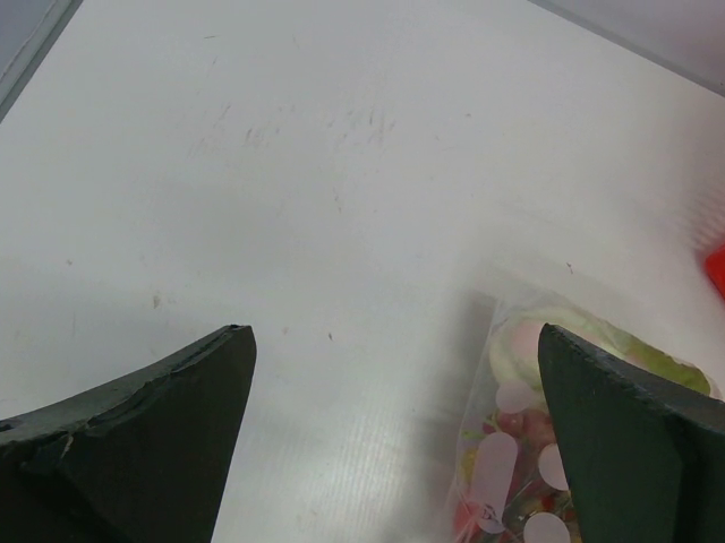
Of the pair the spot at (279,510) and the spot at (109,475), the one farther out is the spot at (279,510).
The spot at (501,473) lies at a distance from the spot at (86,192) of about 36.7 centimeters.
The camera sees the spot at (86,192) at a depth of 39.9 centimeters.
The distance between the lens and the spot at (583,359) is 11.0 centimeters.
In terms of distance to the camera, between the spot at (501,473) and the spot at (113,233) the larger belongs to the spot at (113,233).
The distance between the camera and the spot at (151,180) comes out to 41.0 centimeters.
